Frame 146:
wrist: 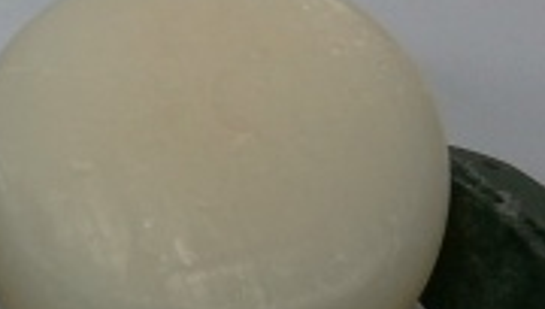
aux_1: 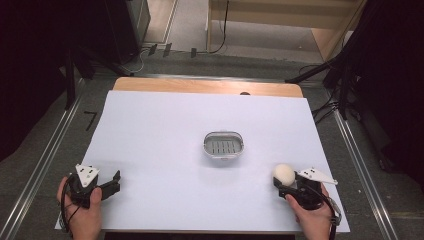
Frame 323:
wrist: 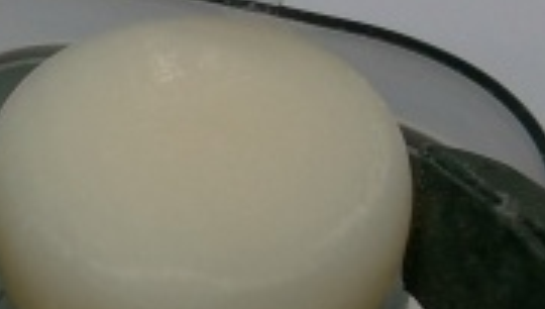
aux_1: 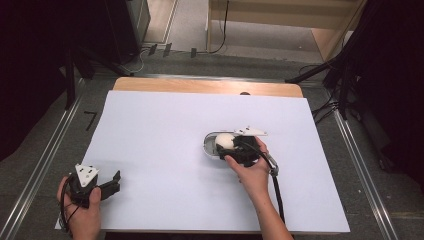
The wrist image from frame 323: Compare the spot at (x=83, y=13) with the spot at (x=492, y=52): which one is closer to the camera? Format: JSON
{"answer": "spot at (x=83, y=13)"}
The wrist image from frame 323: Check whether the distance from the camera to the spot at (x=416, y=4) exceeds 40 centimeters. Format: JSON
{"answer": false}
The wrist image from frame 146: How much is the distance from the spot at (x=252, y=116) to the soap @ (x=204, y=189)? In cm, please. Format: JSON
{"answer_cm": 1.1}
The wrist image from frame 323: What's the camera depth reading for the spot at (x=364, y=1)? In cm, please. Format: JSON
{"answer_cm": 20.4}
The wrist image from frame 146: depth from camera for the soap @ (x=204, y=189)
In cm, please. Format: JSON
{"answer_cm": 7.2}
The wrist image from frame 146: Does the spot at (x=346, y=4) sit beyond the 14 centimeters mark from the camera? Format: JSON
{"answer": false}
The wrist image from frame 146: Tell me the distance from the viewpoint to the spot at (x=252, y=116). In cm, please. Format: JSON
{"answer_cm": 7.7}
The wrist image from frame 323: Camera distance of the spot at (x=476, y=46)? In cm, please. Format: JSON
{"answer_cm": 19.4}
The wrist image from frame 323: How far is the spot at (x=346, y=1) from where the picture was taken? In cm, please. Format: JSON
{"answer_cm": 20.4}
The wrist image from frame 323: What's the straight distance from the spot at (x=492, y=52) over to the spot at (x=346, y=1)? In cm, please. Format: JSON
{"answer_cm": 4.3}
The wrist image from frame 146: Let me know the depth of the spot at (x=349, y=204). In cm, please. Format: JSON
{"answer_cm": 7.4}
